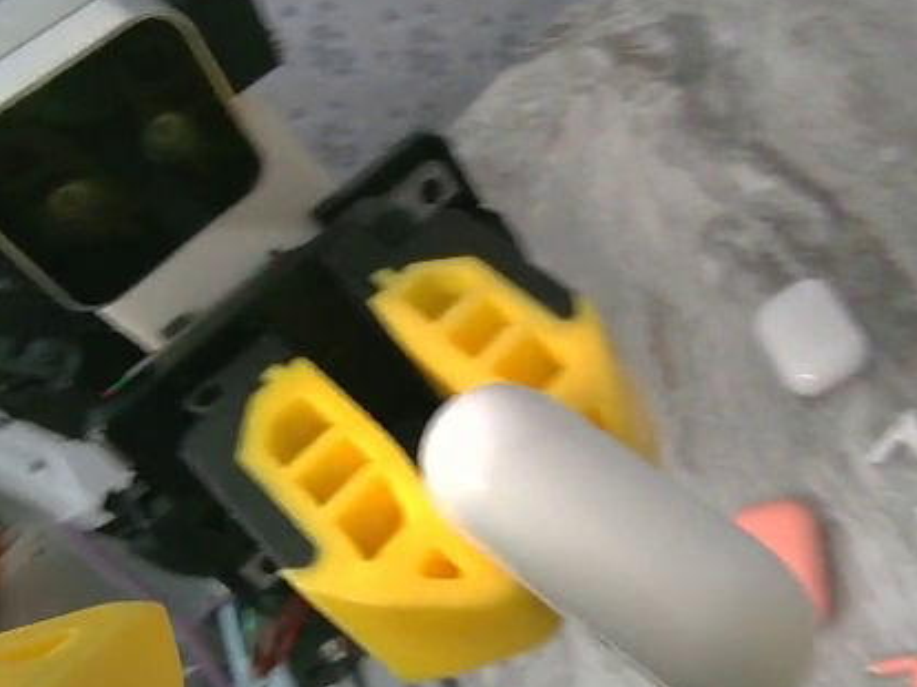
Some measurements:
(1) From the tips of the fingers, how far forward along the approach axis is the earbuds @ (915,672)? I need it in cm. Round it. Spell it out.
Solution: Seventeen centimetres
(2) Is the earbuds @ (915,672) rightward of where the gripper currently is? Answer yes or no.
Solution: Yes
